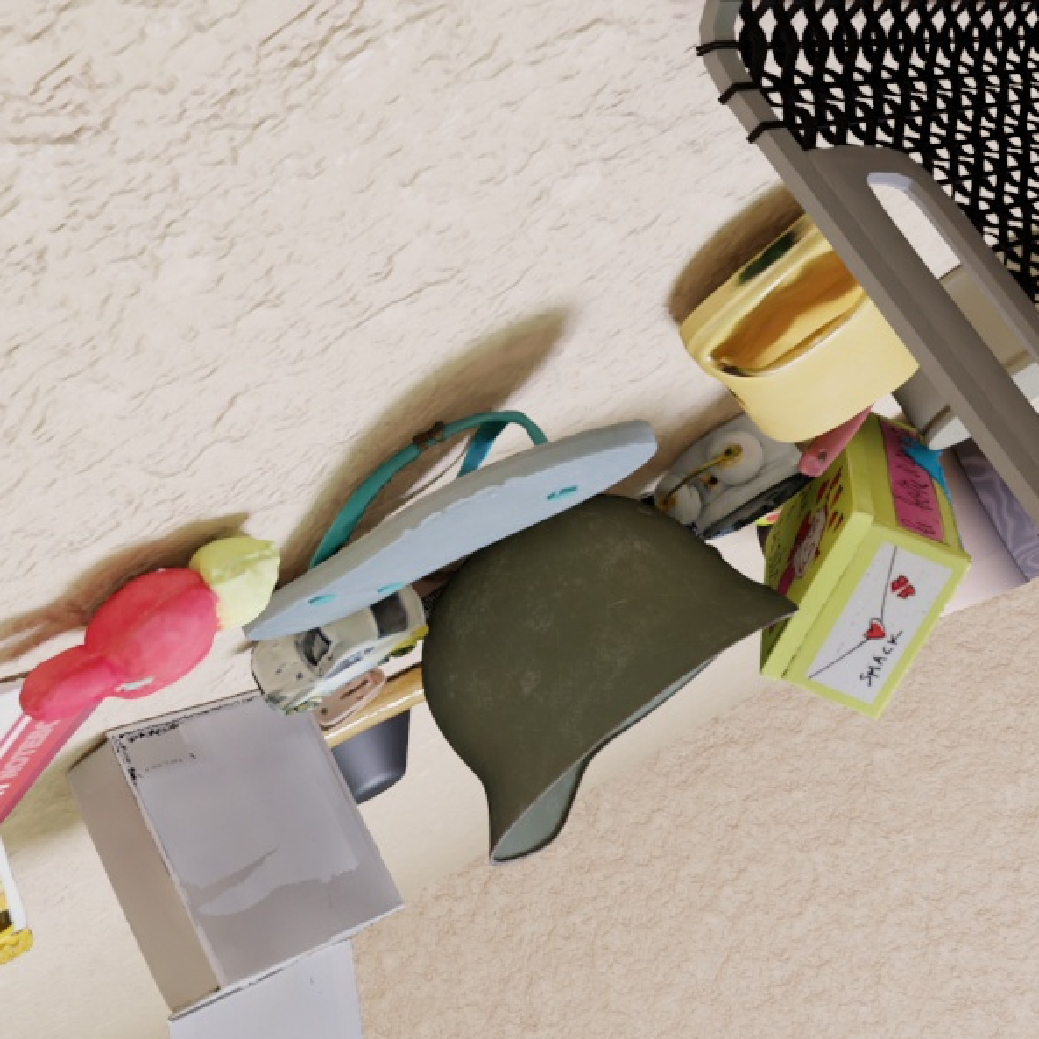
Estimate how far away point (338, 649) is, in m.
0.885
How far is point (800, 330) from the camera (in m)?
0.770
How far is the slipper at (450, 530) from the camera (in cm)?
77.4
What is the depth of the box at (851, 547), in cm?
101.1
